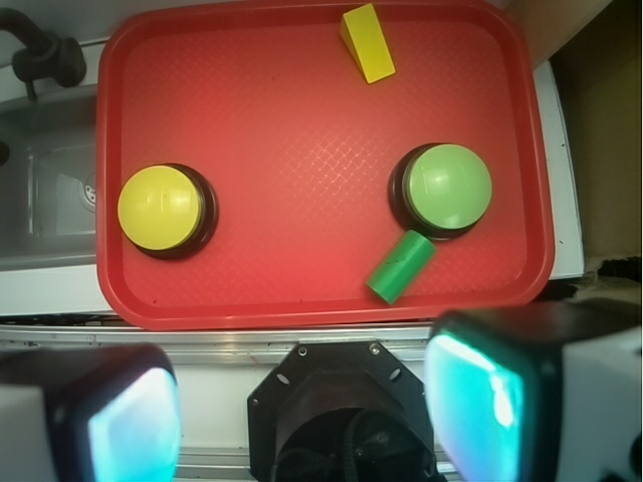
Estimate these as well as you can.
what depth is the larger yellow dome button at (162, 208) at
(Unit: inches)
10.7 inches

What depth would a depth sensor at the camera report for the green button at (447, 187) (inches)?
10.7 inches

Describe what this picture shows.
A view from above a robot gripper shows a tray holding two dome buttons, a wedge block and a cylinder, with part of a sink and tap to the left.

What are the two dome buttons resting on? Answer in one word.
Tray

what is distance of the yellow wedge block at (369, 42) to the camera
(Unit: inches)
11.9 inches

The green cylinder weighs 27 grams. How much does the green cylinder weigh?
27 grams

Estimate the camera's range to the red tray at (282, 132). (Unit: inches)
12.2 inches

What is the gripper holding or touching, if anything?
Nothing

